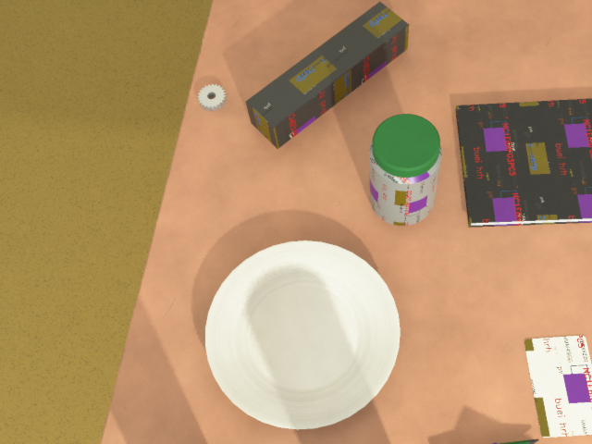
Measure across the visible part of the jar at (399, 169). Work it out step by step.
Physical size ≈ 6.1 cm
Opposite edges: (369, 169), (438, 169)
Size in the image = 438 - 369 = 69 px
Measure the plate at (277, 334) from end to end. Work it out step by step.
Physical size ≈ 17.3 cm
Opposite edges: (205, 334), (399, 334)
Size in the image = 399 - 205 = 194 px
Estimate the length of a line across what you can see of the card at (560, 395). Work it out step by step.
Physical size ≈ 8.6 cm
Opposite edges: (556, 337), (563, 435)
Size in the image = √((563 - 556)² + (435 - 337)²) = 98 px
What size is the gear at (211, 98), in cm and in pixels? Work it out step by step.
Physical size ≈ 3.0 cm
Opposite edges: (200, 105), (224, 91)
Size in the image = √((224 - 200)² + (105 - 91)²) = 28 px
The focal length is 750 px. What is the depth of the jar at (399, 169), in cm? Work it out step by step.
Depth = focal length × physical size / size in the image = 750 × 6.1 / 69 = 66.3 cm
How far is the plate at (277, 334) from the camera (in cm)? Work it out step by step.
Depth = focal length × physical size / size in the image = 750 × 17.3 / 194 = 66.9 cm
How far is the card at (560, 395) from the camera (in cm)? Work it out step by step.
Depth = focal length × physical size / size in the image = 750 × 8.6 / 98 = 65.8 cm
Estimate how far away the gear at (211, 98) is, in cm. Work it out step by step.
Depth = focal length × physical size / size in the image = 750 × 3.0 / 28 = 80.4 cm
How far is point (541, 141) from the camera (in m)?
0.747
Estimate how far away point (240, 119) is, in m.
0.803
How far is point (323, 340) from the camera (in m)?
0.683
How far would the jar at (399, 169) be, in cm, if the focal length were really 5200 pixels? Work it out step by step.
Depth = focal length × physical size / size in the image = 5200 × 6.1 / 69 = 459.7 cm
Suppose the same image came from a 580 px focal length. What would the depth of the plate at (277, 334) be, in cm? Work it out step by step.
Depth = focal length × physical size / size in the image = 580 × 17.3 / 194 = 51.7 cm
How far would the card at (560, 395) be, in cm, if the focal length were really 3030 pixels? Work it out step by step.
Depth = focal length × physical size / size in the image = 3030 × 8.6 / 98 = 265.9 cm
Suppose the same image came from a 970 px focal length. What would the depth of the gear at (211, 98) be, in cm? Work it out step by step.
Depth = focal length × physical size / size in the image = 970 × 3.0 / 28 = 103.9 cm
